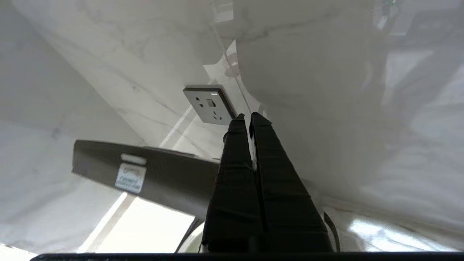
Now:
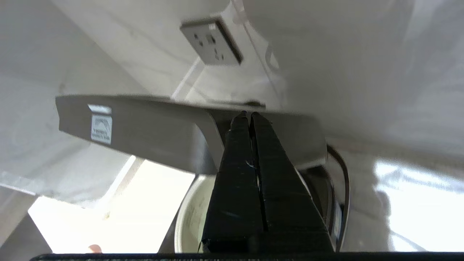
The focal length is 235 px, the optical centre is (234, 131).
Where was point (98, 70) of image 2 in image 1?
[95, 116]
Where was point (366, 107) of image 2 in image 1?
[350, 171]
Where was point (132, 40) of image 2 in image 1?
[134, 93]
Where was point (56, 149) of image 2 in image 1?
[38, 194]
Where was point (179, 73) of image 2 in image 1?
[175, 125]
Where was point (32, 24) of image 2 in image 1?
[39, 73]
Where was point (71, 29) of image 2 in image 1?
[74, 78]
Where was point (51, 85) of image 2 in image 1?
[46, 129]
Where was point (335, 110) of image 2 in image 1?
[322, 170]
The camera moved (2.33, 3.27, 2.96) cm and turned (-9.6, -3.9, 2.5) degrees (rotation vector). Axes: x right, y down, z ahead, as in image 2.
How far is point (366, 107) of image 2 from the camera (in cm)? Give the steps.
Same point in image 1: (350, 171)
Lens distortion: small
Corrected for the turn = (350, 171) rotated by (9.6, 3.9, -2.5) degrees = (370, 126)
Disparity in y = 126 - 107 = 19 px
Pixels from centre = 126 - 131 = -5 px
Depth = (focal length × move down - pixels from centre × move ahead) / disparity = (235 × 3.27 - (-5) × 2.96) / 19 = (768.45 - (-14.8)) / 19 = 783.25 / 19 = 41.2 cm
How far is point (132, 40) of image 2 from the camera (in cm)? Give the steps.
Same point in image 1: (134, 93)
Lens distortion: small
Corrected for the turn = (134, 93) rotated by (9.6, 3.9, -2.5) degrees = (146, 57)
Disparity in y = 57 - 40 = 17 px
Pixels from centre = 57 - 131 = -74 px
Depth = (focal length × move down - pixels from centre × move ahead) / disparity = (235 × 3.27 - (-74) × 2.96) / 17 = (768.45 - (-219.04)) / 17 = 987.49 / 17 = 58.1 cm
